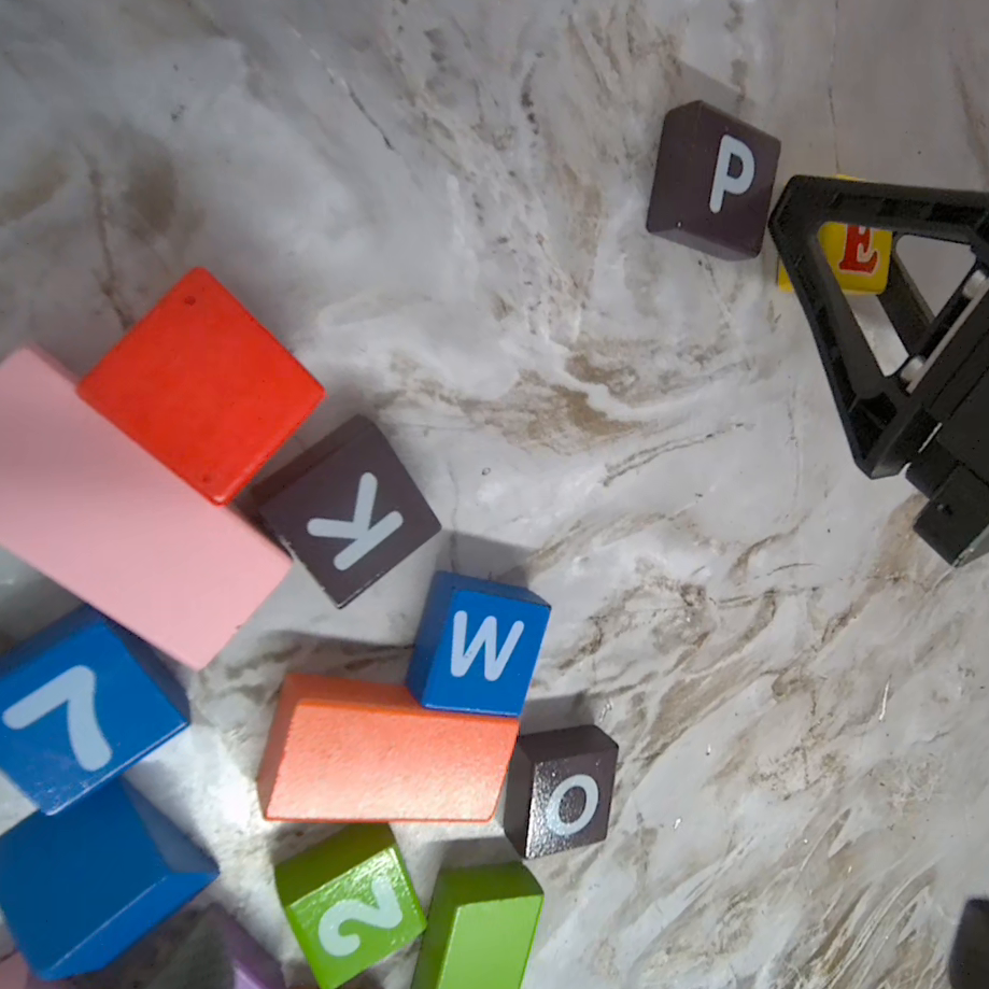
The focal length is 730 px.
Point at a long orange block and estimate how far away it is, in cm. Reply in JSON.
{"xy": [362, 756], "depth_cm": 17.5}
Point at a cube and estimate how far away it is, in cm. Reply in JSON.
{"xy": [348, 894], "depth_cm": 18.1}
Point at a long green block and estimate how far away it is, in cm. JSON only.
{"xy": [491, 899], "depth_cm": 20.6}
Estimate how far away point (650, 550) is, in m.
0.23
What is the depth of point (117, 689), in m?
0.14
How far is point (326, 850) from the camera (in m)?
0.19
